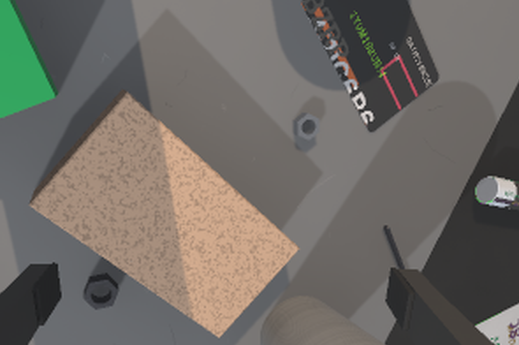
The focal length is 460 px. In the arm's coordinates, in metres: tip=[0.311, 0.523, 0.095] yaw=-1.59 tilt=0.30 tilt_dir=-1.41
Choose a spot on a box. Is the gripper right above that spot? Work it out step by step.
Box: at (162, 215)
Spot straight below the gripper: (178, 213)
Error right in the image ≈ -0.007 m
Error up in the image ≈ 0.000 m
Image right, in the arm's axes = (cos(yaw), sin(yaw)) = (cos(-1.59), sin(-1.59)) = (-0.019, -1.000)
Image up, in the arm's axes = (-sin(yaw), cos(yaw)) = (1.000, -0.019)
Move = error right × image right + error up × image up = -0.007 × (-0.019, -1.000) + 0.000 × (1.000, -0.019) = (0.000, 0.007) m
Target = tip + move = (0.311, 0.523) + (0.000, 0.007) = (0.311, 0.530) m
Length of the move = √(0.000² + 0.007²) = 0.007 m
Lined up (within 0.02 m)? 0.007 < 0.02, so yes
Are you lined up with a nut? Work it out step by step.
Nut: at (102, 300)
Spot straight below the gripper: (178, 213)
Error right in the image ≈ -0.038 m
Error up in the image ≈ -0.054 m
Image right, in the arm's axes = (cos(yaw), sin(yaw)) = (cos(-1.59), sin(-1.59)) = (-0.019, -1.000)
Image up, in the arm's axes = (-sin(yaw), cos(yaw)) = (1.000, -0.019)
Move = error right × image right + error up × image up = -0.038 × (-0.019, -1.000) + (-0.054) × (1.000, -0.019) = (-0.053, 0.039) m
Target = tip + move = (0.311, 0.523) + (-0.053, 0.039) = (0.258, 0.562) m
Length of the move = √((-0.053)² + 0.039²) = 0.066 m
Lined up (within 0.02 m)? 0.066 ≥ 0.02, so no
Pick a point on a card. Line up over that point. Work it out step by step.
Card: at (372, 36)
Spot straight below the gripper: (178, 213)
Error right in the image ≈ 0.115 m
Error up in the image ≈ 0.085 m
Image right, in the arm's axes = (cos(yaw), sin(yaw)) = (cos(-1.59), sin(-1.59)) = (-0.019, -1.000)
Image up, in the arm's axes = (-sin(yaw), cos(yaw)) = (1.000, -0.019)
Move = error right × image right + error up × image up = 0.115 × (-0.019, -1.000) + 0.085 × (1.000, -0.019) = (0.083, -0.117) m
Target = tip + move = (0.311, 0.523) + (0.083, -0.117) = (0.394, 0.406) m
Length of the move = √(0.083² + (-0.117)²) = 0.143 m
Already lined up (within 0.02 m)? 0.143 ≥ 0.02, so no
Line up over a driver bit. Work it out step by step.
Driver bit: at (393, 247)
Spot straight below the gripper: (178, 213)
Error right in the image ≈ 0.146 m
Error up in the image ≈ -0.042 m
Image right, in the arm's axes = (cos(yaw), sin(yaw)) = (cos(-1.59), sin(-1.59)) = (-0.019, -1.000)
Image up, in the arm's axes = (-sin(yaw), cos(yaw)) = (1.000, -0.019)
Move = error right × image right + error up × image up = 0.146 × (-0.019, -1.000) + (-0.042) × (1.000, -0.019) = (-0.045, -0.145) m
Target = tip + move = (0.311, 0.523) + (-0.045, -0.145) = (0.266, 0.378) m
Length of the move = √((-0.045)² + (-0.145)²) = 0.152 m
Already lined up (within 0.02 m)? 0.152 ≥ 0.02, so no
